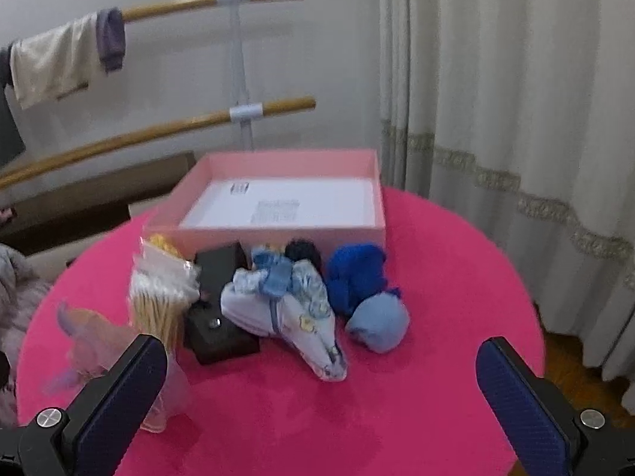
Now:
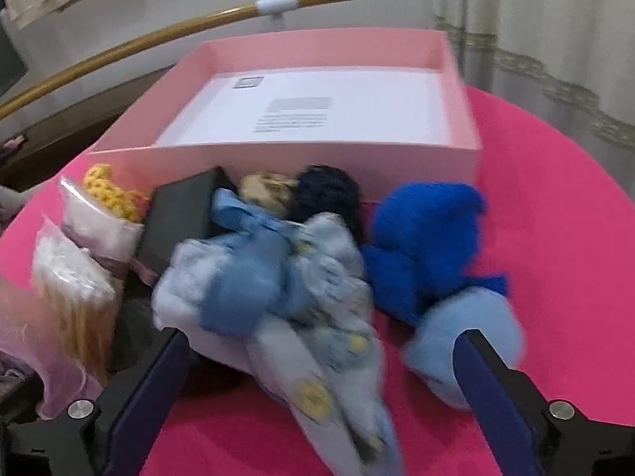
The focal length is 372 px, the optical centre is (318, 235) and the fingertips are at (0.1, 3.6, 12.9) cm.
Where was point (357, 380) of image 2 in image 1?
[324, 323]
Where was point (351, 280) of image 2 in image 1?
[318, 283]
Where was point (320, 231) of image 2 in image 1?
[302, 266]
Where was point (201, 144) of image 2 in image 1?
[216, 227]
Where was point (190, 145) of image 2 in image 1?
[208, 227]
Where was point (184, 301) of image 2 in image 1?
[243, 292]
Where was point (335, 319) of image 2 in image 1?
[313, 298]
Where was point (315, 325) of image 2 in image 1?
[304, 300]
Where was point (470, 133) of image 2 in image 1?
[382, 219]
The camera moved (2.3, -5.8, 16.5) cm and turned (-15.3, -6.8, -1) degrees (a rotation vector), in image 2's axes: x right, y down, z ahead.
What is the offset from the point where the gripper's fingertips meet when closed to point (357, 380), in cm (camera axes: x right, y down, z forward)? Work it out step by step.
In image 1: (324, 323)
Lens distortion: small
With the camera's turn undone = (324, 323) rotated by (15.3, 6.8, 1) degrees = (367, 223)
Parallax in y = 223 − 380 = -157 px
Pixels from centre = 223 − 235 = -12 px
Depth = (focal length × move down − pixels from centre × move ahead) / parallax = (372 × (-5.8) − (-12) × 16.5) / (-157) = (-2157.6 − (-198)) / (-157) = -1959.6 / (-157) = 12.5 cm
Right of the camera ≈ 1.4 cm
Down from the camera ≈ 5.2 cm
From the fingertips = (right, down, depth) − fingertips = (1.4, 5.2, 12.5) − (0.1, 3.6, 12.9) = (1.3, 1.6, -0.4) cm
Between the fingers? maybe
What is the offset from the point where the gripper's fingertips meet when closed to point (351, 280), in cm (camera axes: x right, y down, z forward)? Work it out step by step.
In image 1: (318, 283)
Lens distortion: small
With the camera's turn undone = (318, 283) rotated by (15.3, 6.8, 1) degrees = (363, 183)
Parallax in y = 183 − 280 = -97 px
Pixels from centre = 183 − 235 = -52 px
Depth = (focal length × move down − pixels from centre × move ahead) / parallax = (372 × (-5.8) − (-52) × 16.5) / (-97) = (-2157.6 − (-858)) / (-97) = -1299.6 / (-97) = 13.4 cm
Right of the camera = (x − centre x) × depth / focal length = (351 − 318) × 13.4 / 372 = 1.2 cm
Down from the camera = (y − centre y) × depth / focal length = (280 − 235) × 13.4 / 372 = 1.6 cm
From the fingertips = (right, down, depth) − fingertips = (1.2, 1.6, 13.4) − (0.1, 3.6, 12.9) = (1.1, -2.0, 0.5) cm
Between the fingers? no
